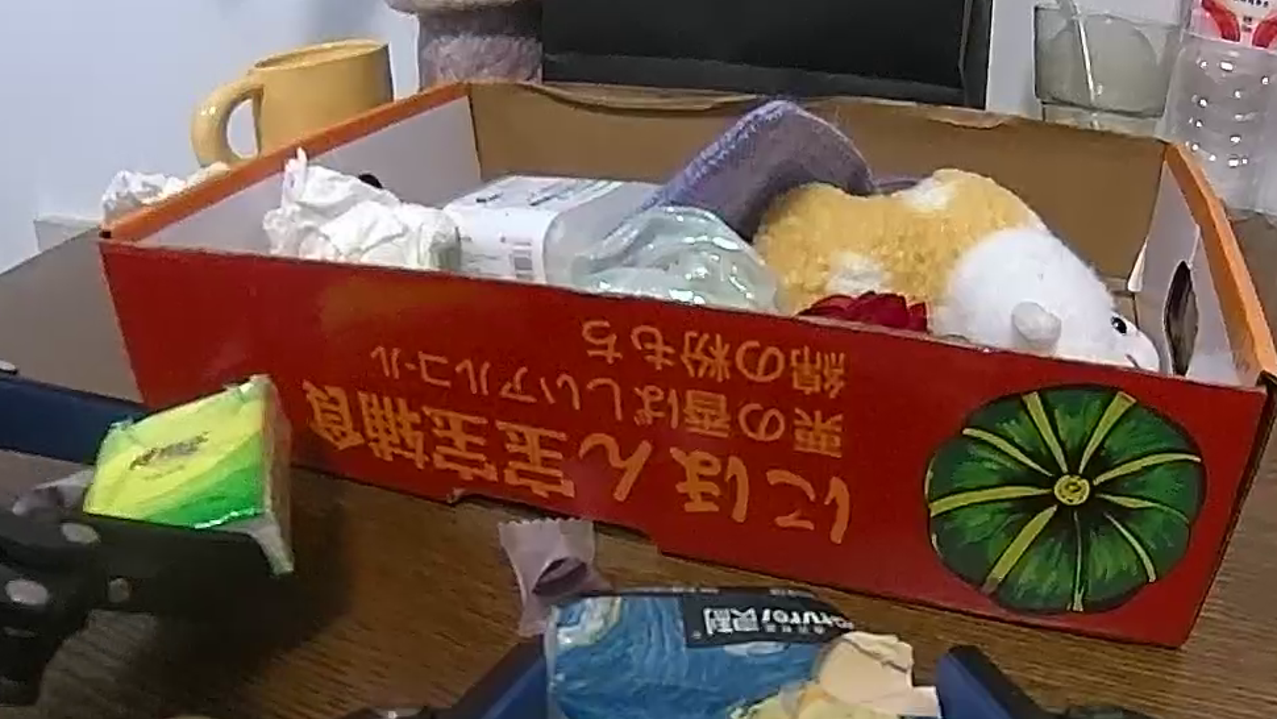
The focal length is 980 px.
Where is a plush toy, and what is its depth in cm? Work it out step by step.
Pixel: (955, 241)
Opposite edges: (764, 221), (1100, 280)
Span in the image = sqrt((1100 - 764)^2 + (280 - 221)^2) = 341 px
Real span: about 11.1 cm
Depth = focal length * real span / span in the image = 980 * 11.1 / 341 = 31.9 cm
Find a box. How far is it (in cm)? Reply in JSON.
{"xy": [940, 473], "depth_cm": 20.6}
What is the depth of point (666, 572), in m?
0.24
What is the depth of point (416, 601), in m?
0.23
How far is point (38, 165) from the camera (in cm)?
104.7
